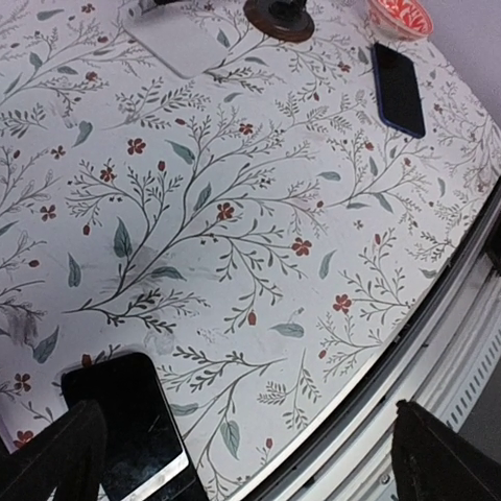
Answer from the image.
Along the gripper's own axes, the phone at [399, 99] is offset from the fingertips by 19 cm to the right, 8 cm up and 38 cm forward.
